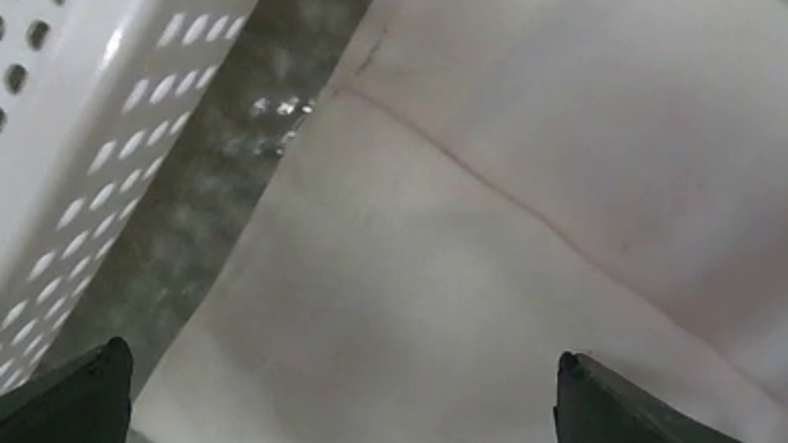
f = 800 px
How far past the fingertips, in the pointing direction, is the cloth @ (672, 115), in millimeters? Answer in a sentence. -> For the fingertips to be even with the cloth @ (672, 115), the arm must advance 36 mm.
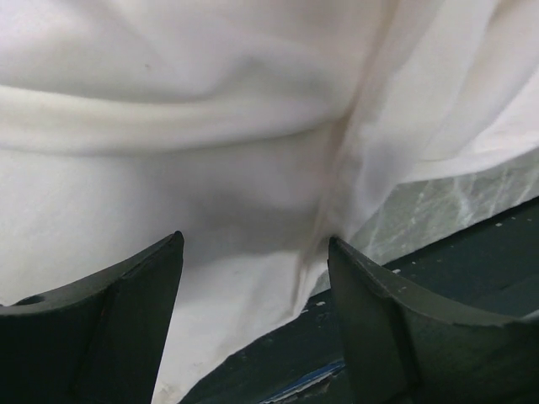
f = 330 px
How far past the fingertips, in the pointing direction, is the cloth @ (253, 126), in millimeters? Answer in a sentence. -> For the fingertips to be even with the cloth @ (253, 126), the arm must advance 33 mm.
